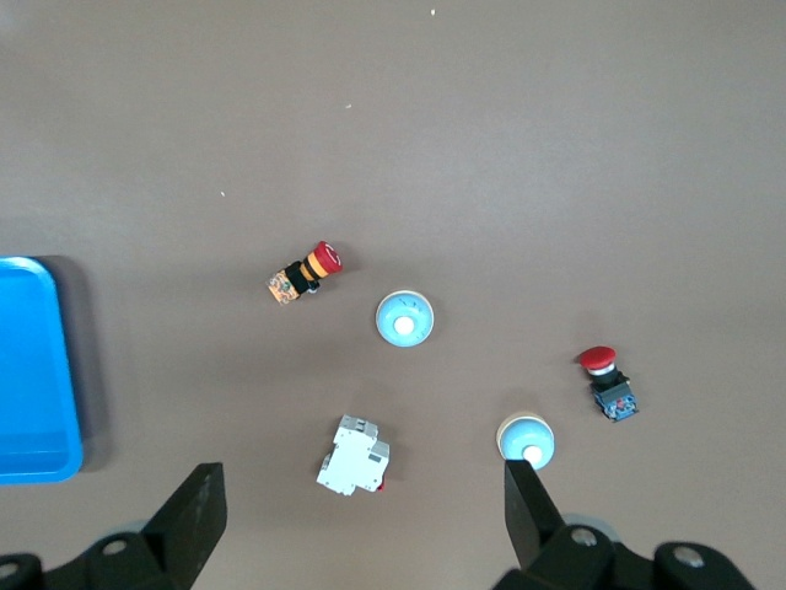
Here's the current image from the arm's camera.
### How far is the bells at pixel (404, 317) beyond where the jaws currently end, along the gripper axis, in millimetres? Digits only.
338

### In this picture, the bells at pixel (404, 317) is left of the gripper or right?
right

